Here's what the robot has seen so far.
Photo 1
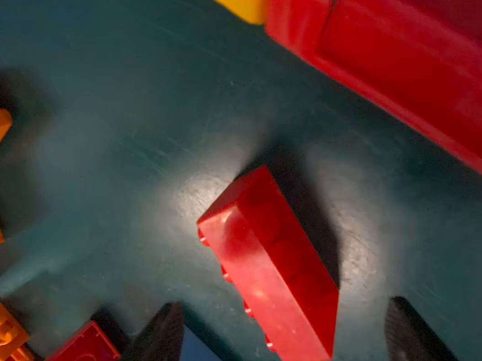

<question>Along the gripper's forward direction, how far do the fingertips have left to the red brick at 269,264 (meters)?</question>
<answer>0.014</answer>
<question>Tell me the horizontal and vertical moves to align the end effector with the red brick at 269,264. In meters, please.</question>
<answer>0.000 to the right and 0.007 up</answer>
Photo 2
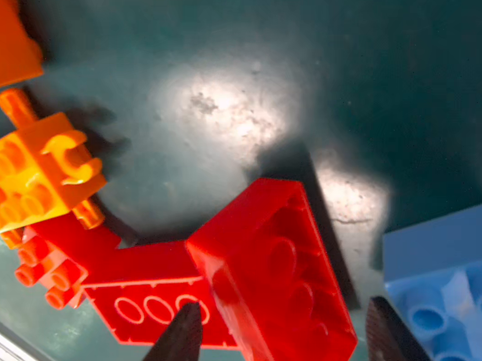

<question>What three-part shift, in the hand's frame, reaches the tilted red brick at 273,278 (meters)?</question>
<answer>0.002 to the right, 0.017 up and 0.000 forward</answer>
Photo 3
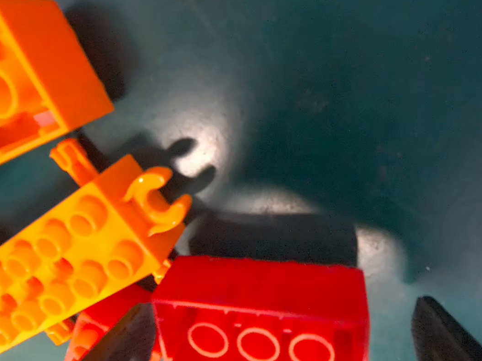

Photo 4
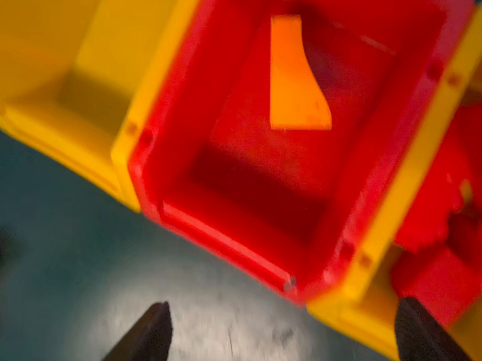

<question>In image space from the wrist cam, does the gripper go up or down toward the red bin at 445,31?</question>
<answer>up</answer>
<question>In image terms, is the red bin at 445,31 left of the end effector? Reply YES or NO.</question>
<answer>NO.</answer>
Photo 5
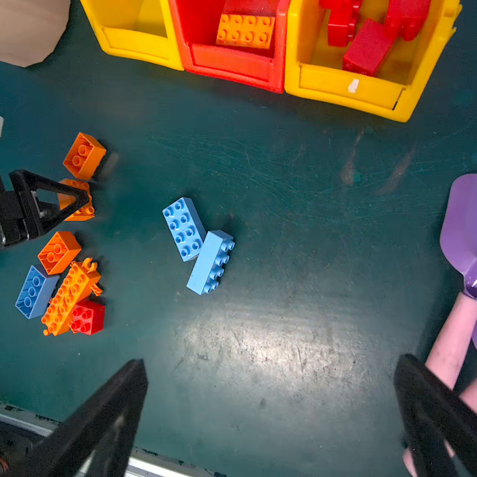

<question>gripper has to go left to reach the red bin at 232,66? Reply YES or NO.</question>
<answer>YES.</answer>
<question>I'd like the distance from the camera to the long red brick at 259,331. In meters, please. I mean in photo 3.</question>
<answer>0.089</answer>
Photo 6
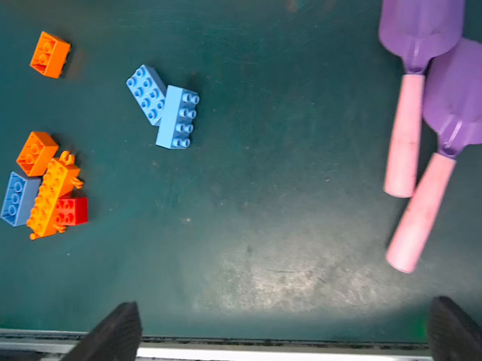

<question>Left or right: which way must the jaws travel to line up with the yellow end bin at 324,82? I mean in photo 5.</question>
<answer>right</answer>
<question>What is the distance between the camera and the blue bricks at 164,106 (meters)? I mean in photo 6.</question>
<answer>0.338</answer>
